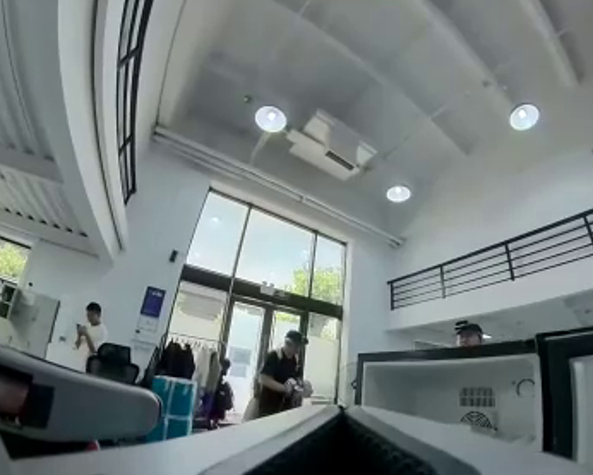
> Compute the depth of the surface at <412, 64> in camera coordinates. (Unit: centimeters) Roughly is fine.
378 cm, roughly.
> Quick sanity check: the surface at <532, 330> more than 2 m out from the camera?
Yes
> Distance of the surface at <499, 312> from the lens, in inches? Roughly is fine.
The surface at <499, 312> sits about 142 in away.
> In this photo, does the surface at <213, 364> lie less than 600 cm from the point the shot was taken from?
Yes
